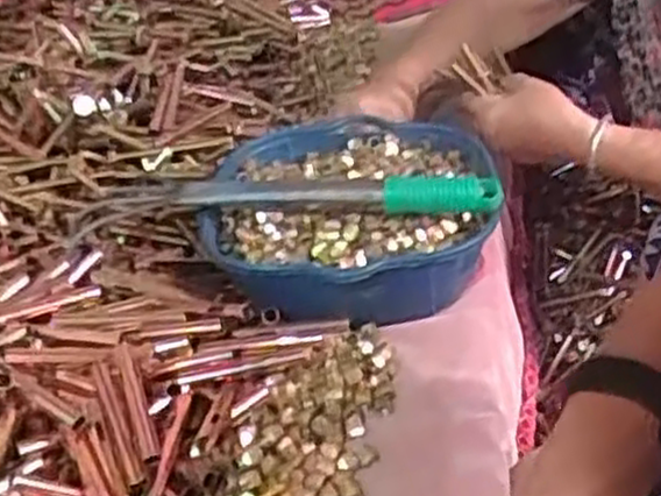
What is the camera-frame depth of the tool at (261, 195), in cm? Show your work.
Edge pixels: (80, 217), (503, 189)
Actual size across the view ≈ 32.5 cm
Apparent size = √((503 − 80)² + (217 − 189)²) = 424 px
Focal length ≈ 900 px
Depth = focal length × actual size / apparent size = 900 × 32.5 / 424 = 69.0 cm
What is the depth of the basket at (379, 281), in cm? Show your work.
Edge pixels: (197, 220), (500, 220)
Actual size across the view ≈ 24.9 cm
Apparent size = 500 − 197 = 303 px
Depth = focal length × actual size / apparent size = 900 × 24.9 / 303 = 74.0 cm
